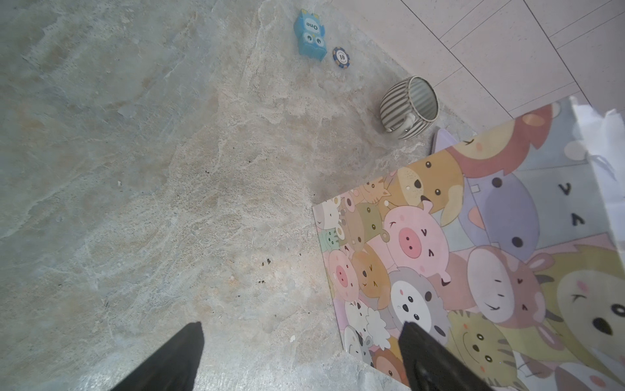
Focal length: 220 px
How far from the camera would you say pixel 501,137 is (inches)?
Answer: Looks like 5.2 in.
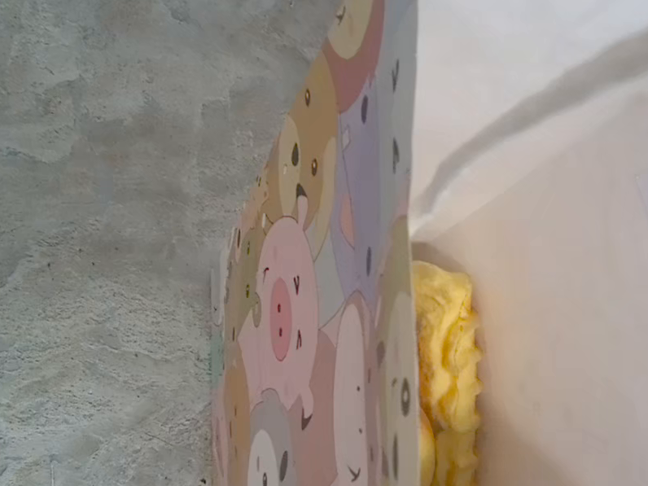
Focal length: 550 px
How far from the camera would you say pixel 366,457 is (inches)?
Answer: Looks like 3.8 in.
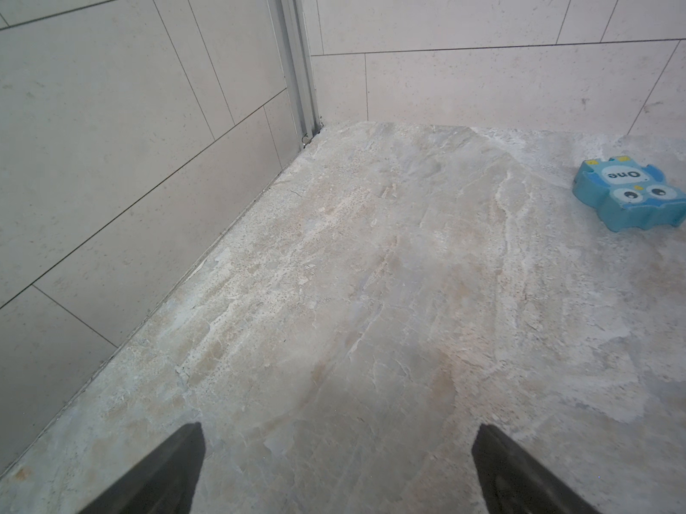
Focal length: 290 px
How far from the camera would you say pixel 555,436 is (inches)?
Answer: Looks like 5.5 in.
